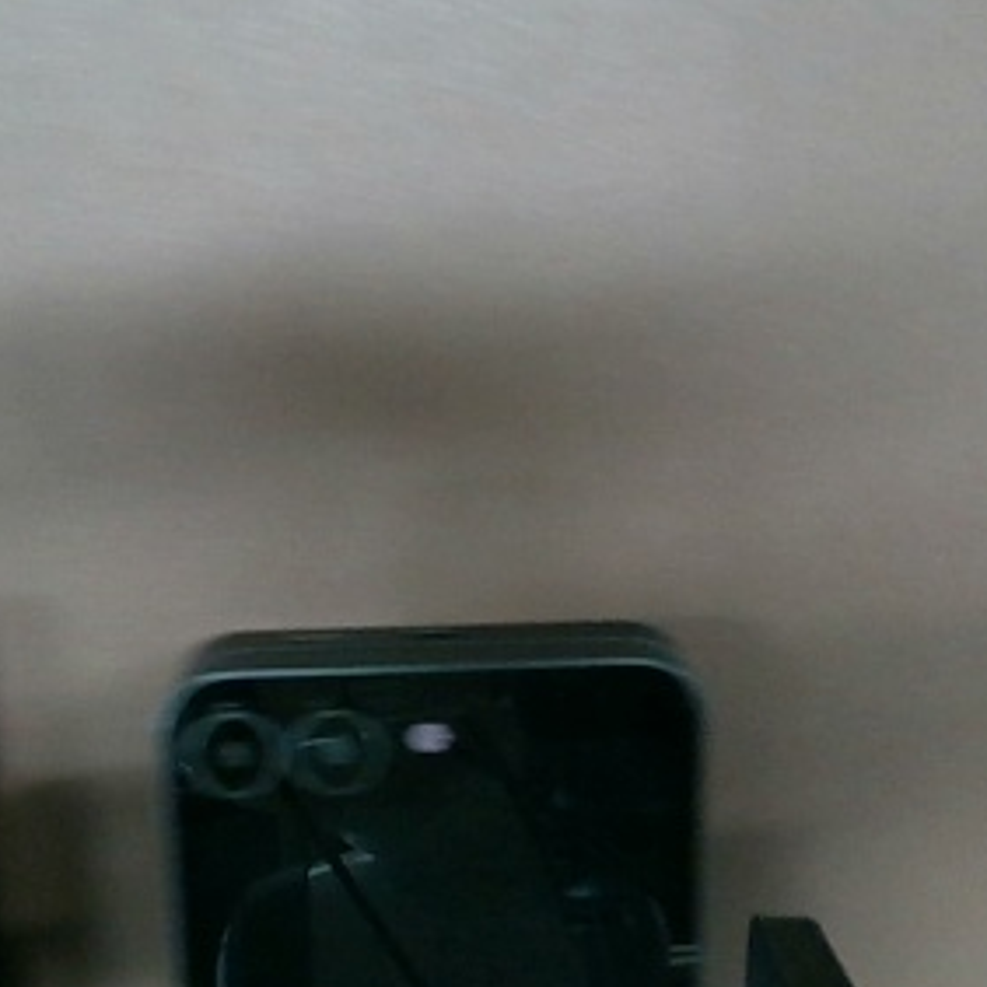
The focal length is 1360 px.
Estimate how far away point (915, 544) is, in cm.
18.6
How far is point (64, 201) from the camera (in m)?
0.174
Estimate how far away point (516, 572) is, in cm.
18.6
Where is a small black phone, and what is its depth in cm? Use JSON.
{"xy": [435, 820], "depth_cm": 17.2}
